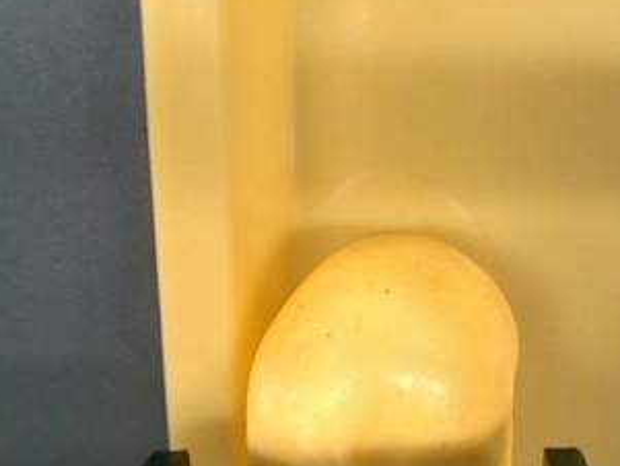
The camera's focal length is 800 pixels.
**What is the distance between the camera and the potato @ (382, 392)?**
about 6 inches

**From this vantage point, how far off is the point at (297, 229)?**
about 7 inches

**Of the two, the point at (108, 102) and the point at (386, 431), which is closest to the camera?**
the point at (386, 431)

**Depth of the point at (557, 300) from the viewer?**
about 7 inches

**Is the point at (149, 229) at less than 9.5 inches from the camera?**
yep

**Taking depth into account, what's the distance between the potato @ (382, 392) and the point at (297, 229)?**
about 2 inches

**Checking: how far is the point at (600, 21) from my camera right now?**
about 6 inches

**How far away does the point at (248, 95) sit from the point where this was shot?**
about 6 inches

